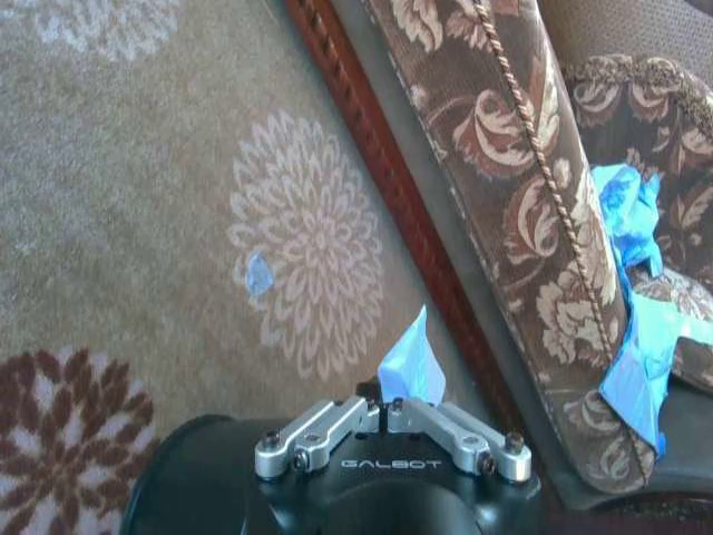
Operator: I'd like the distance from the camera to the spot at (x=679, y=96). Tell me briefly.
Robot: Looks like 1071 mm.
Operator: Camera-to-spot at (x=18, y=139) range? Tell me briefly.
Robot: Around 436 mm.
Operator: Which is farther away in this picture, the spot at (x=475, y=188) or the spot at (x=169, y=399)? Tell me briefly.
Robot: The spot at (x=475, y=188), it's more distant.
Operator: Report the depth difference of the spot at (x=633, y=436) with respect to the spot at (x=500, y=226). Tell me briefly.
Robot: The spot at (x=633, y=436) sits 188 mm further back.
Operator: How far off is the spot at (x=615, y=375) from the spot at (x=633, y=436)? Tell me briefly.
Robot: It's about 187 mm.
Operator: Report the depth value at the spot at (x=615, y=375). Tell me briefly.
Robot: 817 mm.
